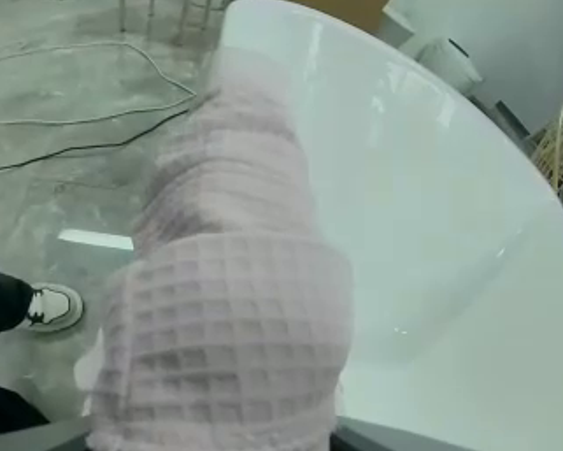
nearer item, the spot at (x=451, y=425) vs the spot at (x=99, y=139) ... the spot at (x=451, y=425)
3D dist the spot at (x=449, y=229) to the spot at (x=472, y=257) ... 114 millimeters
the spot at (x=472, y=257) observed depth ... 492 millimeters
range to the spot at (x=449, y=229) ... 446 millimeters
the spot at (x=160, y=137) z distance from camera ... 834 millimeters
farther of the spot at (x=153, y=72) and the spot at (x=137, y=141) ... the spot at (x=153, y=72)
